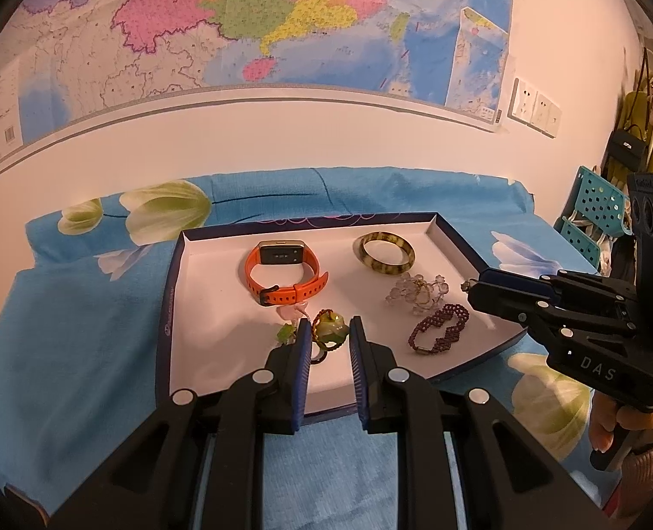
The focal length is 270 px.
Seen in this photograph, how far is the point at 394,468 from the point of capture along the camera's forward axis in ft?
0.42

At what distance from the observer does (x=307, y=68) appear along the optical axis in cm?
24.6

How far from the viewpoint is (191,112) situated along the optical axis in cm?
23.8

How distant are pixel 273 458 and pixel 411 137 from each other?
41.3 centimetres

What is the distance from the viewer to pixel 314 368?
0.586 feet

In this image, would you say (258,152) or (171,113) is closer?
(171,113)

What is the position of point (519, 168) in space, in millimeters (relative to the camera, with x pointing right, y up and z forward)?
(452, 222, 467)

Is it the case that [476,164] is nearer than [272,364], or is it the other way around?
[272,364]

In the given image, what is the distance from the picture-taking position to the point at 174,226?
0.960ft

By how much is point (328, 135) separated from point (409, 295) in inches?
8.81

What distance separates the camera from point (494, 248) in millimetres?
321

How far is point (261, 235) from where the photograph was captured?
260mm

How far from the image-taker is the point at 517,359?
0.19 meters

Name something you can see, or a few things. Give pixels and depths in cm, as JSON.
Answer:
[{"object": "green pendant", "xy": [332, 328], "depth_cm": 11.9}]

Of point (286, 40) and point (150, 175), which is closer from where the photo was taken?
point (286, 40)

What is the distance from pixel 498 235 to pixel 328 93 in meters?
0.32

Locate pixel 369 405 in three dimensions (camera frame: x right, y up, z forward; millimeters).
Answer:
(13, -43, 72)

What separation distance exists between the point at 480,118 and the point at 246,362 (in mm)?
497
